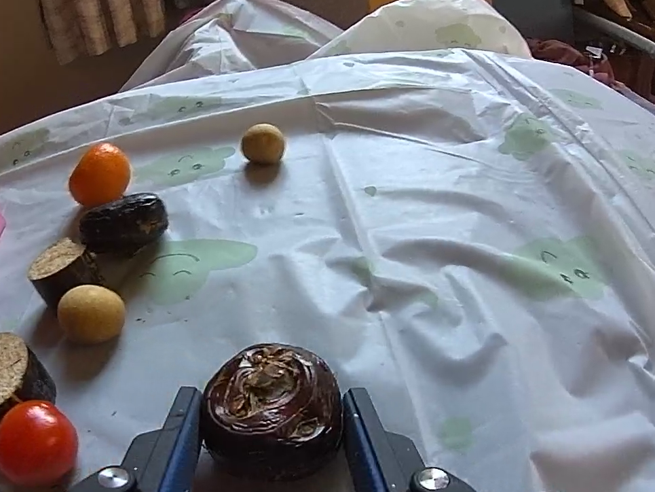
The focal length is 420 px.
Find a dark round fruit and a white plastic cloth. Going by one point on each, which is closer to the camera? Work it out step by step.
Dark round fruit: pixel (272, 404), depth: about 10.8 cm
White plastic cloth: pixel (551, 294), depth: about 14.4 cm
Compare the depths: 10.8 < 14.4
Closer to the camera: dark round fruit
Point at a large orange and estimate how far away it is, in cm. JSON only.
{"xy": [98, 177], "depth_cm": 22.2}
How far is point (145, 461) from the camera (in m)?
0.083
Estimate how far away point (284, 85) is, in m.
0.314
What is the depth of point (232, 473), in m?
0.110
